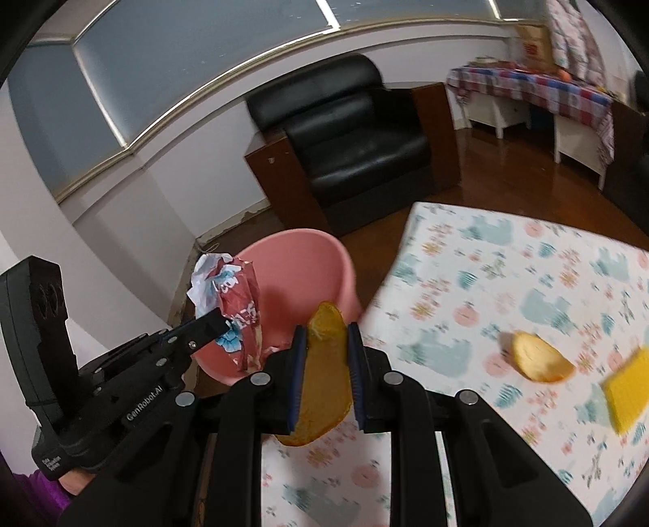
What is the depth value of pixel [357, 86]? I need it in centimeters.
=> 115.6 centimeters
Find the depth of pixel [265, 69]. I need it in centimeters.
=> 112.1 centimeters
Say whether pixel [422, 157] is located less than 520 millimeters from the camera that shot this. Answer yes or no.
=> No
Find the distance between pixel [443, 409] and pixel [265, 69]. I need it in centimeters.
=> 167.6 centimeters
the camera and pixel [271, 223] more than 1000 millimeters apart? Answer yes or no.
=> Yes
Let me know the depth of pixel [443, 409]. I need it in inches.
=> 2.6 inches
